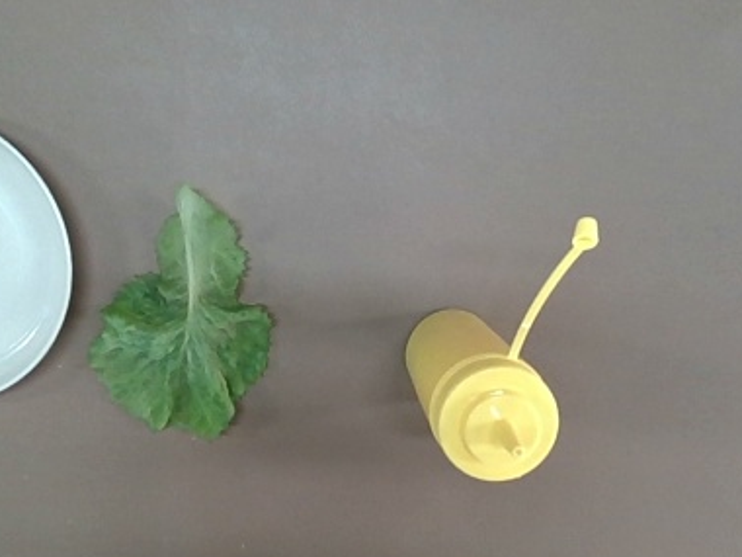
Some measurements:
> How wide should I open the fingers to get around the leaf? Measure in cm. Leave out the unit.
11.0
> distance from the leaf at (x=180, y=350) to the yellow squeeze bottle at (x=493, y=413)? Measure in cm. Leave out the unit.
23.8
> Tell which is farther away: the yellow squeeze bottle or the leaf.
leaf
